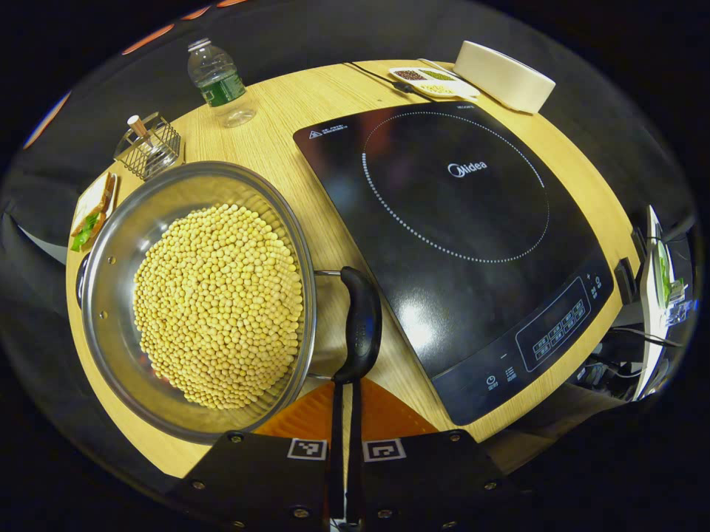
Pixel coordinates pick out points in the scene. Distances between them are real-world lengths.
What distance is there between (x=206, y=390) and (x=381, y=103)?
465mm

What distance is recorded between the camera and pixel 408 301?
152 millimetres

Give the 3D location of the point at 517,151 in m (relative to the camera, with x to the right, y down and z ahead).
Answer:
(0.188, -0.148, 0.192)

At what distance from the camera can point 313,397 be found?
0.106 metres

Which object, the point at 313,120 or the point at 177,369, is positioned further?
the point at 313,120

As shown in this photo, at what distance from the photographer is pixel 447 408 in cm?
12.9

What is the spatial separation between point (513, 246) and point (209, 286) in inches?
10.39

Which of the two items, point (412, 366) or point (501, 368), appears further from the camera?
point (412, 366)

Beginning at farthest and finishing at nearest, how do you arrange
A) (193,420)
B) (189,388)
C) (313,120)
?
(313,120) > (189,388) > (193,420)

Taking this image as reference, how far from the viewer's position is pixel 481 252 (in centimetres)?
16.0

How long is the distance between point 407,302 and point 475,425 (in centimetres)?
17.6

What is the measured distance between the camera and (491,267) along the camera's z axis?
0.515 ft

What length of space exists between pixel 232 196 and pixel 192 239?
6.4 cm

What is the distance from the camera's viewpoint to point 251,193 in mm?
180

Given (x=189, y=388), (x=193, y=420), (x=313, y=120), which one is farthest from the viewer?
(x=313, y=120)

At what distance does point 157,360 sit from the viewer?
6.21 inches

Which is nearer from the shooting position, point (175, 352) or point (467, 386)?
point (467, 386)

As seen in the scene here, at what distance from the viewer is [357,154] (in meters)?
0.186

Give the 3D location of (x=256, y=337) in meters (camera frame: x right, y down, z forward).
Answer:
(-0.080, 0.066, 0.172)

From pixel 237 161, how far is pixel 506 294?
32.9 centimetres

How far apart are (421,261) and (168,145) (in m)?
0.366

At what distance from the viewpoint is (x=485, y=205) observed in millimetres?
171

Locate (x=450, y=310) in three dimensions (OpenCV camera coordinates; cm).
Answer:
(6.5, 3.4, 14.9)
